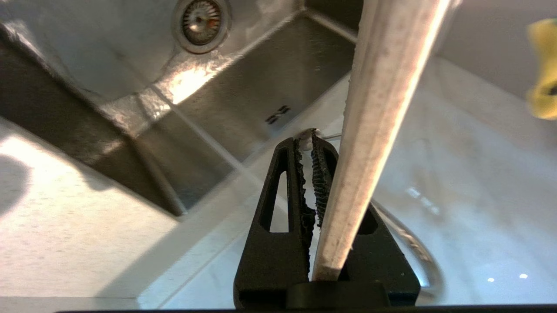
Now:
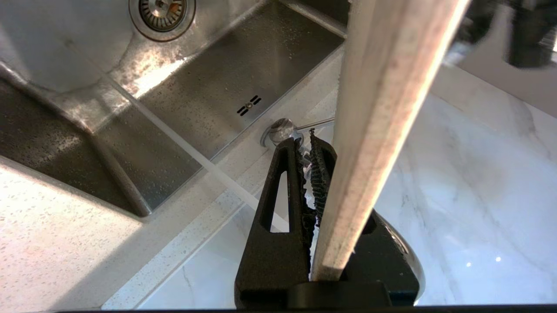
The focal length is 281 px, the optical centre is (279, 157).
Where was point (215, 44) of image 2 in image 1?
[246, 56]
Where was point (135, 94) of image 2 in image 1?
[174, 101]
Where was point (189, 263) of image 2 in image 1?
[217, 261]
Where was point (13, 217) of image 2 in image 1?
[79, 211]
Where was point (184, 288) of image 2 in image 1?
[212, 285]
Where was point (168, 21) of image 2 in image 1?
[205, 35]
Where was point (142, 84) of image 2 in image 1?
[180, 93]
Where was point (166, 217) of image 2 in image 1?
[198, 217]
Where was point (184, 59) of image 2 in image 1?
[218, 69]
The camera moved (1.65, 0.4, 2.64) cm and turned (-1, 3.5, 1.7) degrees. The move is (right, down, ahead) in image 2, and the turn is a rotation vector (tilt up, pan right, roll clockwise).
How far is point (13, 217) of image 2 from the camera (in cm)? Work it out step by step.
In image 1: (79, 211)
Lens distortion: small
Corrected for the turn = (79, 211) rotated by (1, -3.5, -1.7) degrees = (54, 215)
Shift in x = 54 - 13 = 41 px
Pixels from centre = 54 - 279 = -225 px
Depth = (focal length × move right - pixels from centre × move ahead) / shift = (281 × 1.65 - (-225) × 2.64) / 41 = (463.65 - (-594)) / 41 = 1057.65 / 41 = 25.8 cm
